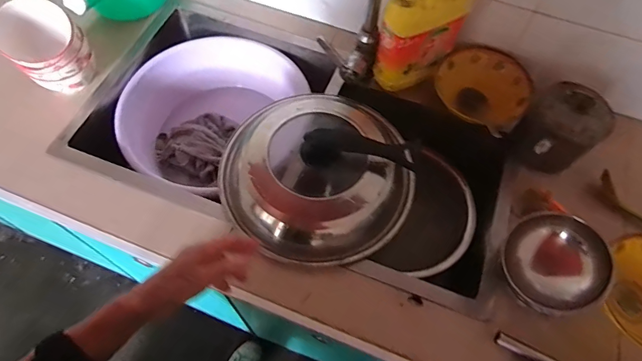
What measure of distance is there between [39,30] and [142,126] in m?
0.231

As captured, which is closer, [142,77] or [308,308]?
[308,308]

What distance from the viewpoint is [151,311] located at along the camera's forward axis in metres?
0.395

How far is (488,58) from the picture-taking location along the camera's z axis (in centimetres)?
76.7

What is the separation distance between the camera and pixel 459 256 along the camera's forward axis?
0.710 m

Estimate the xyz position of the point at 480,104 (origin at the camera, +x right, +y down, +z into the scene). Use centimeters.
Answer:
(29.0, -13.8, 75.1)

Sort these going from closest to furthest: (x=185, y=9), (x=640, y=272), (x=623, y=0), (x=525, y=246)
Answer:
(x=525, y=246) → (x=640, y=272) → (x=623, y=0) → (x=185, y=9)

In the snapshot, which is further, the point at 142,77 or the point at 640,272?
the point at 142,77

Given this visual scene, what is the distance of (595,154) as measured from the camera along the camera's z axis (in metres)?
0.784

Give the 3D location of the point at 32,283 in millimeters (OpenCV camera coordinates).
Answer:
(-915, 326, 1308)

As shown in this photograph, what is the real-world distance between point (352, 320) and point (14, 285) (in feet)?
4.017

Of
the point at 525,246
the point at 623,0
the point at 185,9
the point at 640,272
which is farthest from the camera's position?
the point at 185,9

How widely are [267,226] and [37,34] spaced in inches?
20.76

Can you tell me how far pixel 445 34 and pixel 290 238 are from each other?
0.432 metres

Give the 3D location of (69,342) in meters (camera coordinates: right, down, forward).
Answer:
(-0.221, 0.143, 0.361)

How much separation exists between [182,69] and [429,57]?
1.654ft

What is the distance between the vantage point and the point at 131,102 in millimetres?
808

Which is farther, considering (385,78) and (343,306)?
(385,78)

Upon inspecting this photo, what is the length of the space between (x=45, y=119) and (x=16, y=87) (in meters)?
0.082

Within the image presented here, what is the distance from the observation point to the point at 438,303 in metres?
0.617

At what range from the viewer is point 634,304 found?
62.2 cm

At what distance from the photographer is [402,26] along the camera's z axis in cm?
64.5

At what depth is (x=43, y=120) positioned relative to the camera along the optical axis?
0.893 m
